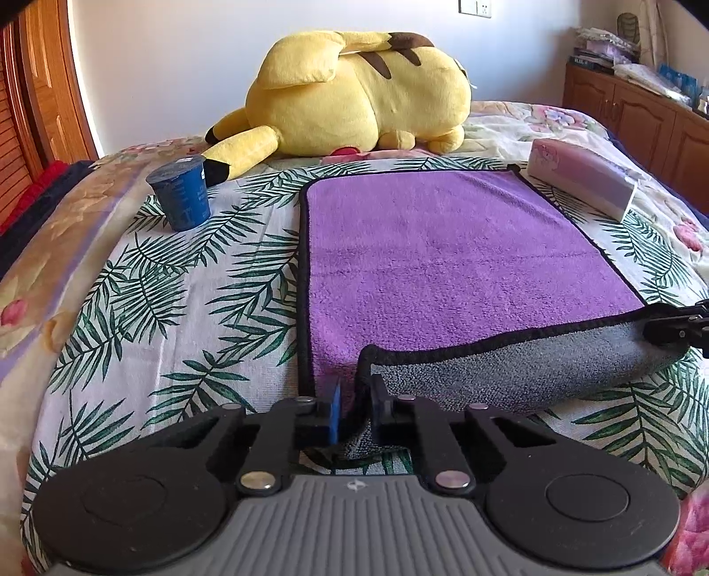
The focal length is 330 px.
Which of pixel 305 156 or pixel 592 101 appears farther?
pixel 592 101

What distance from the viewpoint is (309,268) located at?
24.1cm

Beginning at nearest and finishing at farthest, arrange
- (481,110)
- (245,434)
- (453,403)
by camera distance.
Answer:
(245,434) → (453,403) → (481,110)

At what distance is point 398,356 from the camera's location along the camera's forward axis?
0.164 metres

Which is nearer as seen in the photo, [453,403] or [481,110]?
[453,403]

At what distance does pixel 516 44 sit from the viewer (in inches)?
42.83

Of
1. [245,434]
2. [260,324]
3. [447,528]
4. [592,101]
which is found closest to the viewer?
[447,528]

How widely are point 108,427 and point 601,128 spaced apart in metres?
1.181

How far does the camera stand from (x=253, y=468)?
6.2cm

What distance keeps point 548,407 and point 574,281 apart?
0.127 metres

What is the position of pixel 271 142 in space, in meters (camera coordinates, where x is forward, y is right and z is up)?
(0.426, -0.126, 0.239)

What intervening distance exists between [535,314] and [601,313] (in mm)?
63

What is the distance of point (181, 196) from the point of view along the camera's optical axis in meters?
0.281

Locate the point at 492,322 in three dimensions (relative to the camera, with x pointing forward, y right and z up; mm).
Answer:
(201, 87, -10)

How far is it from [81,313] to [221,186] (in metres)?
0.241

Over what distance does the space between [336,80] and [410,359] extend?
0.447 m

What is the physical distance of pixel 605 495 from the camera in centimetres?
4.4

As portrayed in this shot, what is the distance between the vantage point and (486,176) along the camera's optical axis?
1.203 feet

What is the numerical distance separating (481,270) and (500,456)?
0.193 m

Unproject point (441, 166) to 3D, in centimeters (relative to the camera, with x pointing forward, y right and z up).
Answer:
(40.1, 11.0, 18.6)

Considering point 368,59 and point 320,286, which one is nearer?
point 320,286

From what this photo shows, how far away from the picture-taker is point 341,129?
444 mm

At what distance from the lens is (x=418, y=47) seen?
0.423 metres
